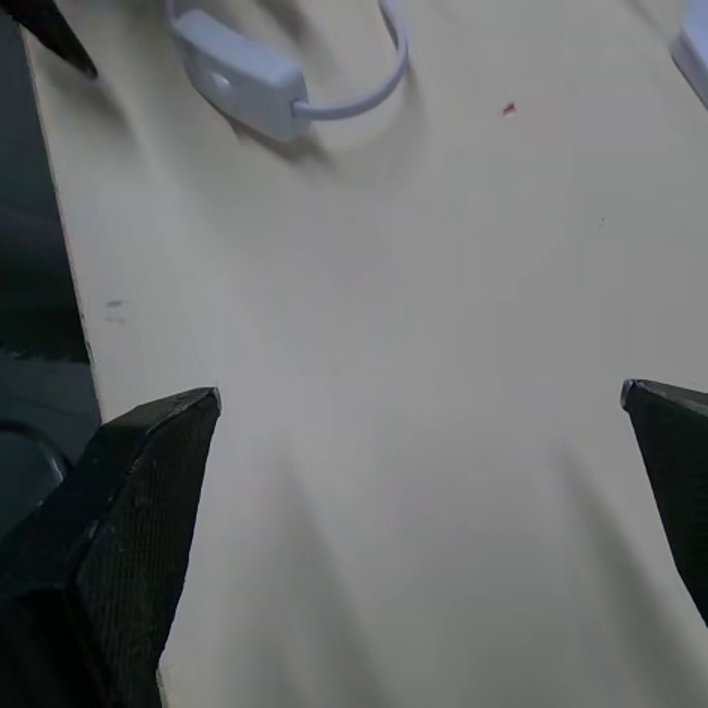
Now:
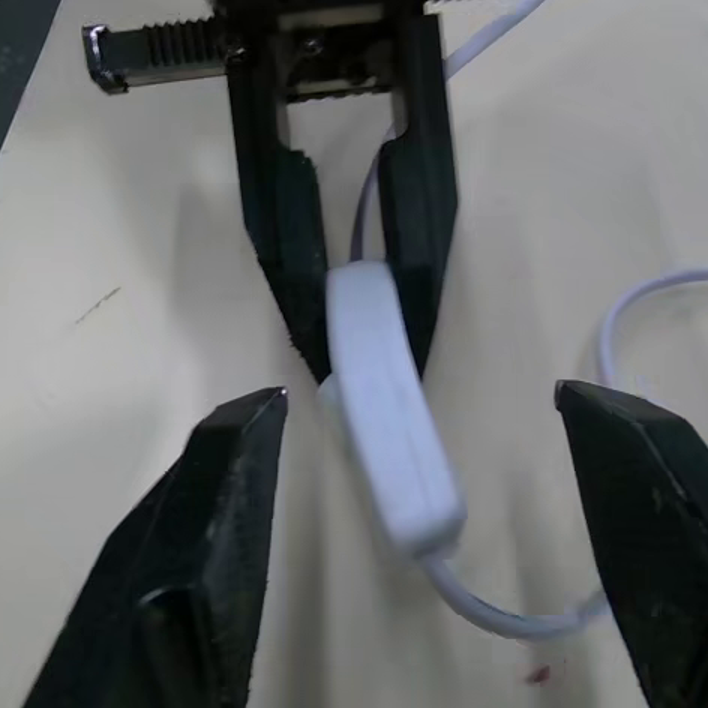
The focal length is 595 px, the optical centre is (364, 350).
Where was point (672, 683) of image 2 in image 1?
on the gripper
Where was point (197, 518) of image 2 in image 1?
on the gripper
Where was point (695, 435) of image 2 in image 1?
on the gripper
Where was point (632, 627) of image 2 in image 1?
on the gripper
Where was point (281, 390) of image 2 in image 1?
on the gripper
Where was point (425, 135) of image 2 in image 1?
out of view
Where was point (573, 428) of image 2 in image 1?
on the gripper
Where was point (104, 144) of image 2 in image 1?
out of view
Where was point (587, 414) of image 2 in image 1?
on the gripper
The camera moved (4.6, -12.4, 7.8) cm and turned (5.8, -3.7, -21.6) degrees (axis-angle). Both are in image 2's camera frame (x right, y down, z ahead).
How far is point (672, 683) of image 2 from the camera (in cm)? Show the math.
Match in image 1: it moves with the camera, so can't triangulate
Depth ≈ 6.8 cm
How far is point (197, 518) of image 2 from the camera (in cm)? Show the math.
Match in image 1: it moves with the camera, so can't triangulate
Depth ≈ 6.5 cm
